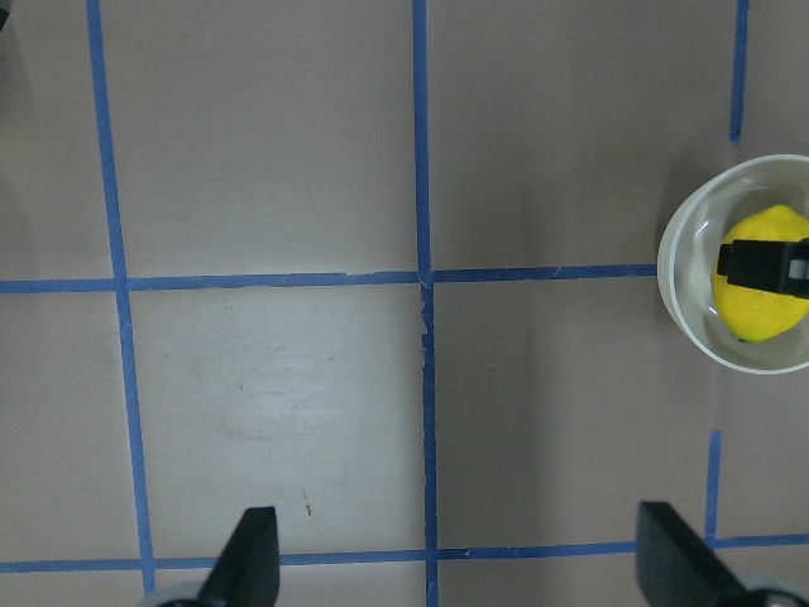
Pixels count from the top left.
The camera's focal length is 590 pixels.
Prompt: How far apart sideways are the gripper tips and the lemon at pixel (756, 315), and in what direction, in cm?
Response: Looks like 23.5 cm to the right.

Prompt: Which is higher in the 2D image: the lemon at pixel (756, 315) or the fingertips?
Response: In the 2D image, the lemon at pixel (756, 315) appears higher than the fingertips.

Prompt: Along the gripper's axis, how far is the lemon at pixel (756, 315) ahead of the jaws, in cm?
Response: Roughly 26.4 cm ahead of the tips.

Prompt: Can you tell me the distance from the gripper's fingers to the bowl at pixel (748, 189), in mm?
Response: The fingertips are 417 mm from the bowl at pixel (748, 189).

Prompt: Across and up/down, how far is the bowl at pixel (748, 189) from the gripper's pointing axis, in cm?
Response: To line the gripper up with the bowl at pixel (748, 189) in its own frame, it should move 25.1 cm to the right and 11.4 cm up.

